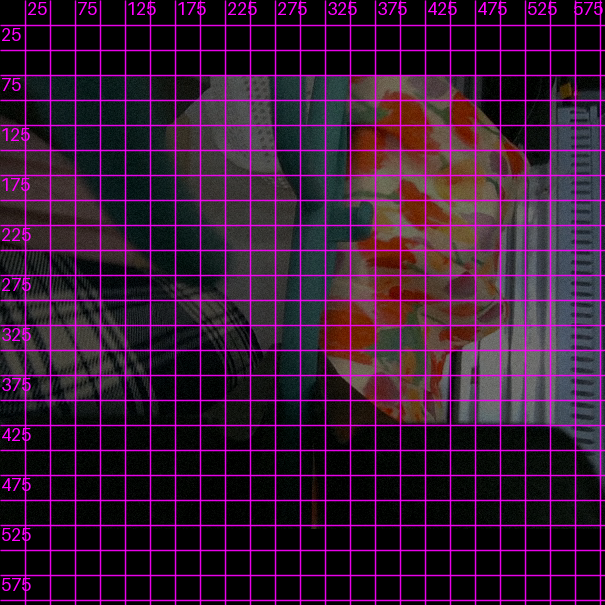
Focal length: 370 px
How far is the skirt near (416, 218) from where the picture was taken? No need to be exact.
183 millimetres
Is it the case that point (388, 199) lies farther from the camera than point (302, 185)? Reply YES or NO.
YES
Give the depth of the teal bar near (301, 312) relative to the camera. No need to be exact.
105 millimetres
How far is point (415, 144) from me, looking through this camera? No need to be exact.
185 millimetres
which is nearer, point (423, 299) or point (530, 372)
point (423, 299)
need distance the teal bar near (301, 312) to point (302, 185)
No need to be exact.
34 millimetres
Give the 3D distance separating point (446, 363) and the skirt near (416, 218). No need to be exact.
248 millimetres
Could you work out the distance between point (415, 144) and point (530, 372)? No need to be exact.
288 millimetres
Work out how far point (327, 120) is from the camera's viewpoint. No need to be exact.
110 millimetres
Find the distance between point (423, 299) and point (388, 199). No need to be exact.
54 millimetres
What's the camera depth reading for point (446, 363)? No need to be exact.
387 millimetres
